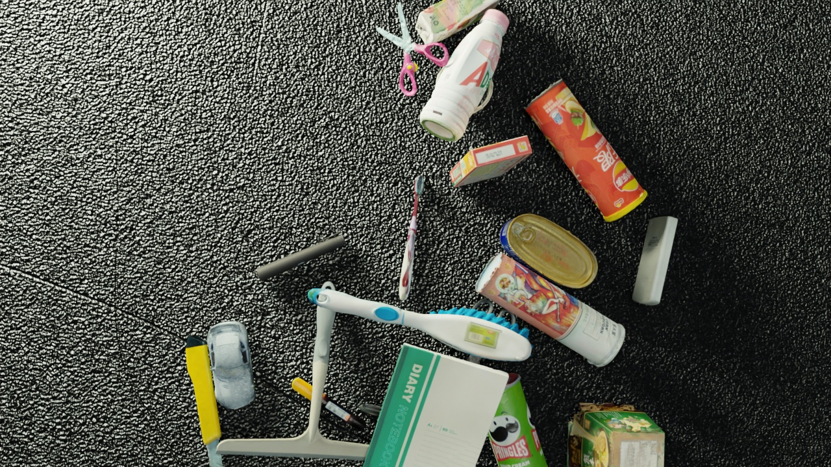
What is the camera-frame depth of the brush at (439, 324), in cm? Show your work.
Edges: (308, 291), (531, 346)
Actual span across the view: about 31.9 cm
Apparent span = sqrt((531 - 308)^2 + (346 - 291)^2) = 230 px
Focal length: about 600 px
Depth = focal length * actual span / apparent span = 600 * 31.9 / 230 = 83.2 cm
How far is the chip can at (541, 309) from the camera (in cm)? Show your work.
Edges: (484, 269), (619, 351)
Actual span across the view: about 23.0 cm
Apparent span = sqrt((619 - 484)^2 + (351 - 269)^2) = 158 px
Depth = focal length * actual span / apparent span = 600 * 23.0 / 158 = 87.3 cm
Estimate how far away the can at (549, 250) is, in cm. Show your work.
Edges: (505, 223), (595, 277)
Actual span across the view: about 15.6 cm
Apparent span = sqrt((595 - 505)^2 + (277 - 223)^2) = 105 px
Depth = focal length * actual span / apparent span = 600 * 15.6 / 105 = 89.1 cm
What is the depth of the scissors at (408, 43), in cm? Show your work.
Edges: (397, 5), (449, 59)
Actual span across the view: about 10.8 cm
Apparent span = sqrt((449 - 397)^2 + (59 - 5)^2) = 75 px
Depth = focal length * actual span / apparent span = 600 * 10.8 / 75 = 86.4 cm
